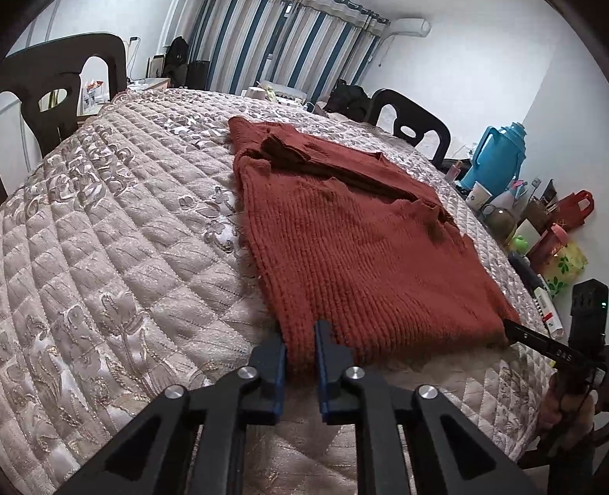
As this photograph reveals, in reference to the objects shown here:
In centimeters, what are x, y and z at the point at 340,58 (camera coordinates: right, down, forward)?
(64.5, -334.4, 321.4)

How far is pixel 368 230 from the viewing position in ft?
0.661

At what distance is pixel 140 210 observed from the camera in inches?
5.93

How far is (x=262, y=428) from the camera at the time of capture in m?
0.086

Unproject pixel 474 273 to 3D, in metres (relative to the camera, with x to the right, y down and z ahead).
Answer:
(0.215, 0.028, 0.246)

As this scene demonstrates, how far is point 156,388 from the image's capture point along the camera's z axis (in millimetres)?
80

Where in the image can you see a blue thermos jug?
[494,159]

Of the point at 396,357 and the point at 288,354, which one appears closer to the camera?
the point at 288,354

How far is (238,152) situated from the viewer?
8.81 inches

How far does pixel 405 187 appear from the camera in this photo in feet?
1.015

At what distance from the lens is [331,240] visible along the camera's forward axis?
0.173 m

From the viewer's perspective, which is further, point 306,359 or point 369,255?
point 369,255

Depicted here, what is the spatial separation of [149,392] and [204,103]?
0.499 meters

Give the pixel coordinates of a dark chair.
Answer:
[62,89]

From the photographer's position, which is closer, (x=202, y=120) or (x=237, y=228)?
(x=237, y=228)

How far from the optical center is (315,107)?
10.106 ft

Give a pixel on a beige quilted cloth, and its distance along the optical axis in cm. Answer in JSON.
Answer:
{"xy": [108, 248], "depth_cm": 11.8}

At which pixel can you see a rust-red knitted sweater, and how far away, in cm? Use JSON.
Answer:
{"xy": [366, 252], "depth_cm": 17.7}

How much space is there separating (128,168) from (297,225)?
179mm

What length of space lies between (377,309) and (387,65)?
437.5 centimetres

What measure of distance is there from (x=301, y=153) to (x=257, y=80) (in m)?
4.187
